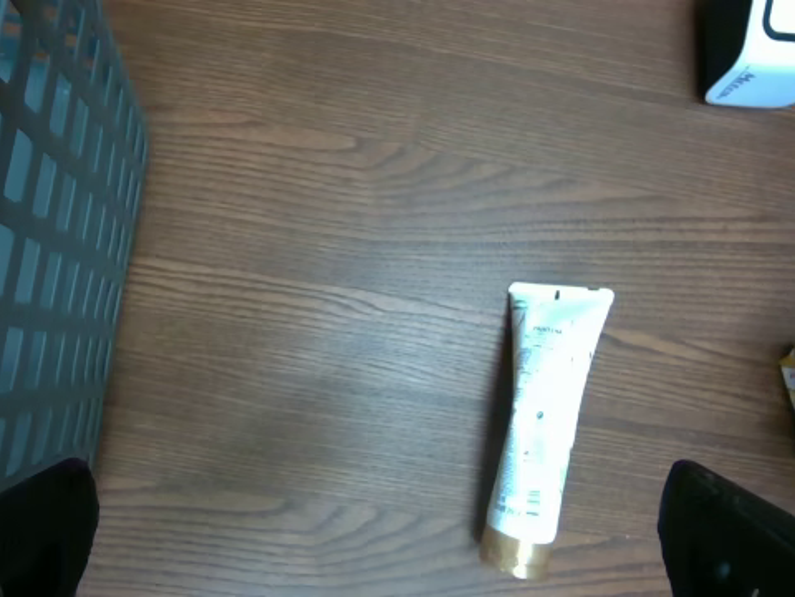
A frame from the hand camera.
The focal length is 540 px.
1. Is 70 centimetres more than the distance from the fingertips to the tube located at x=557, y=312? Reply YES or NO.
YES
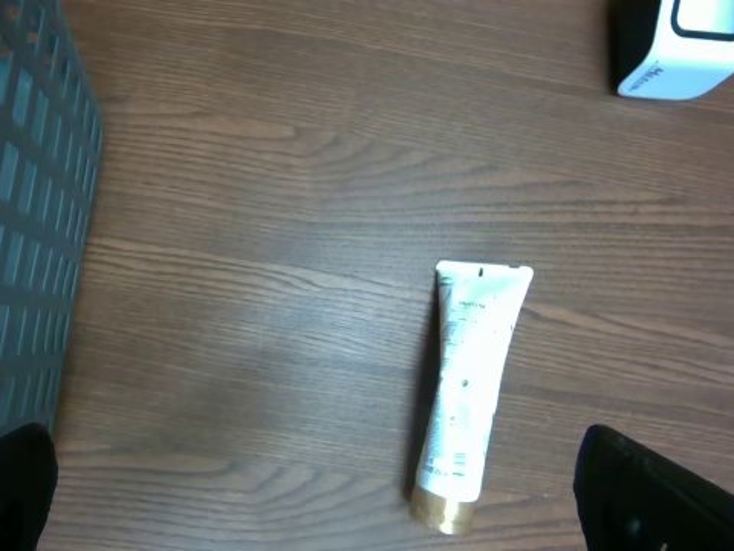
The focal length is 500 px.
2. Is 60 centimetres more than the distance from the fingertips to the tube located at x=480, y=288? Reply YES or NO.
YES
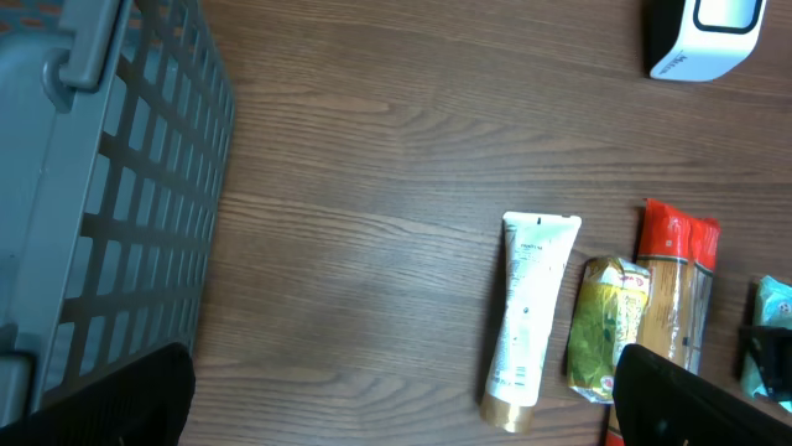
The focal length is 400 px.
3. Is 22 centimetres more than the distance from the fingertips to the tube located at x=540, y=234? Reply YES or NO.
NO
